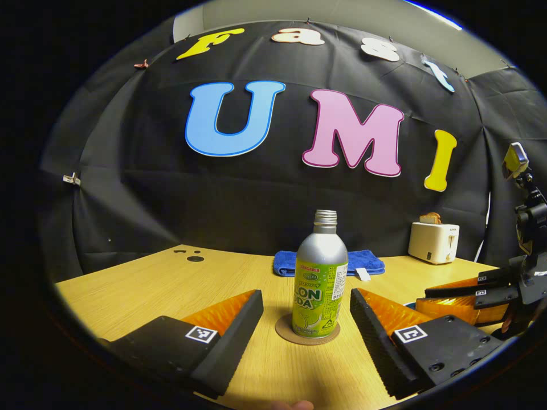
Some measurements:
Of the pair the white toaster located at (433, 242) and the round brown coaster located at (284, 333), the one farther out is the white toaster.
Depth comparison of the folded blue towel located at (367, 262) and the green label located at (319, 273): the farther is the folded blue towel.
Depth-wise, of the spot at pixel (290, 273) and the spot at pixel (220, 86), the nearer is the spot at pixel (290, 273).
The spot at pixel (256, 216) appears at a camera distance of 22.1 in.
